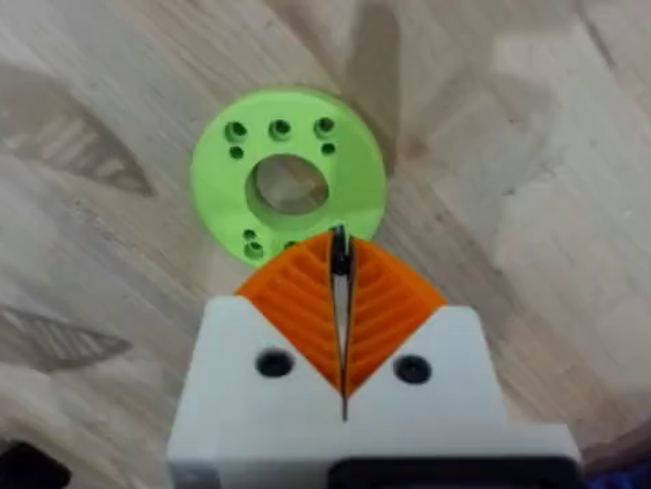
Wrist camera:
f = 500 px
Is pixel x=482, y=93 more in the foreground than pixel x=300, y=357? Reply YES or NO. NO
What's the distance to pixel x=623, y=98 from the camera position? 213 mm, roughly.
In this picture, how far from the camera is pixel x=468, y=141? It's 226 mm away.
I wonder if pixel x=507, y=393 is further away from the camera than pixel x=19, y=155. Reply YES or NO. YES
What's the range from the camera to pixel x=143, y=147? It's roughly 235 mm from the lens.
